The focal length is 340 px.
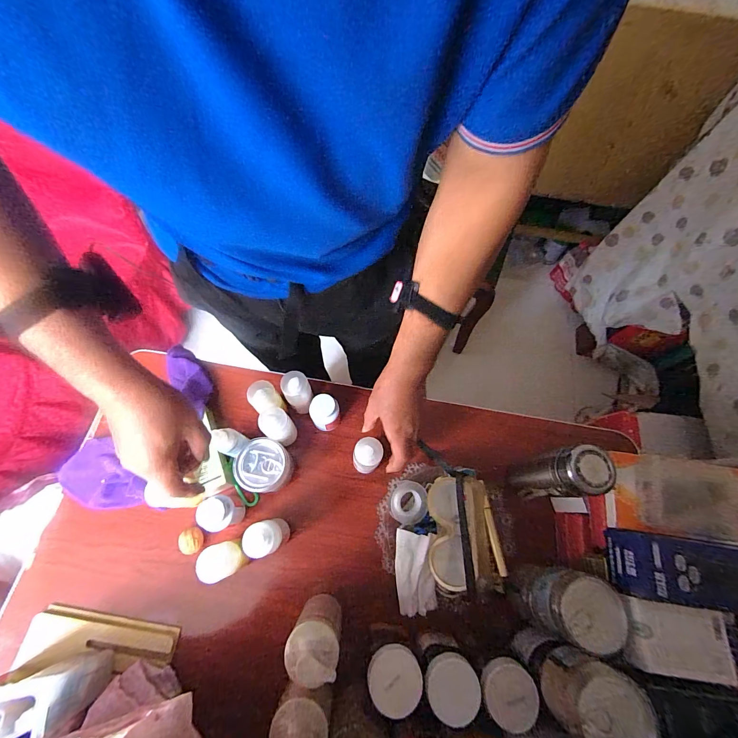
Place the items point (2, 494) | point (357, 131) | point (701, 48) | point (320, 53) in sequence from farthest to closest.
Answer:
point (701, 48)
point (2, 494)
point (357, 131)
point (320, 53)

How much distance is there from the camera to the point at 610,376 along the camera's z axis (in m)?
1.47

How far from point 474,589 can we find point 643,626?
0.19 m

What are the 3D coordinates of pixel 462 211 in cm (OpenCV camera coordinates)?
(9.3, -15.6, 33.7)

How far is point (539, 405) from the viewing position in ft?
5.33

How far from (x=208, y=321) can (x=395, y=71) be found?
151.2cm

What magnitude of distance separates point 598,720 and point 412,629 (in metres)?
0.22

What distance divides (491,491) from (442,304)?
36.3cm

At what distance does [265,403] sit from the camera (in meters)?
0.54

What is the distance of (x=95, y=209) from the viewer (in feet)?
3.53

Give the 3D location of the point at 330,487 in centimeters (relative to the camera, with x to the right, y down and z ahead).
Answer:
(-6.9, 21.0, 60.1)

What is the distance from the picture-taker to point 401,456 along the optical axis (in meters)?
0.48

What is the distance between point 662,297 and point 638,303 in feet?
0.21

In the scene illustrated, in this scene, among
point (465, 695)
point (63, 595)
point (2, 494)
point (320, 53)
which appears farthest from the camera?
point (2, 494)

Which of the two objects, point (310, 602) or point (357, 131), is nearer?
point (357, 131)

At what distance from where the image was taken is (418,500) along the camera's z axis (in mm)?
562

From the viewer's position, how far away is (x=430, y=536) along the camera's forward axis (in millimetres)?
506

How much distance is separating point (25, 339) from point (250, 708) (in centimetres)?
54.0

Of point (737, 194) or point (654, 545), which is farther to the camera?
point (737, 194)

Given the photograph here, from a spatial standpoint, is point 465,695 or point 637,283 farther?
point 637,283

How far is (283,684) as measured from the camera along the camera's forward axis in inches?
19.08

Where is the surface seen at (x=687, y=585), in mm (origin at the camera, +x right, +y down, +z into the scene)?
(365, 248, 390)

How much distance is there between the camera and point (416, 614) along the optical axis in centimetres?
49.3
